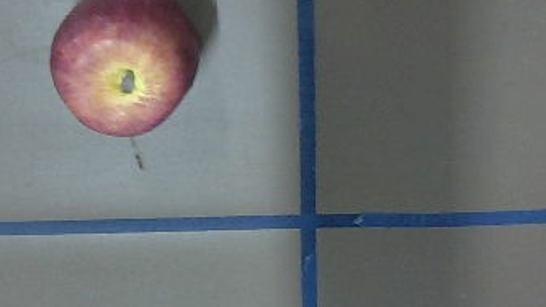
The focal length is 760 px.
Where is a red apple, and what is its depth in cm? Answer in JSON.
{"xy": [125, 51], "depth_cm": 36.8}
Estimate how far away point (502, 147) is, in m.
0.461
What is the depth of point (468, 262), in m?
0.488
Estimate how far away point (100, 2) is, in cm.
37.9
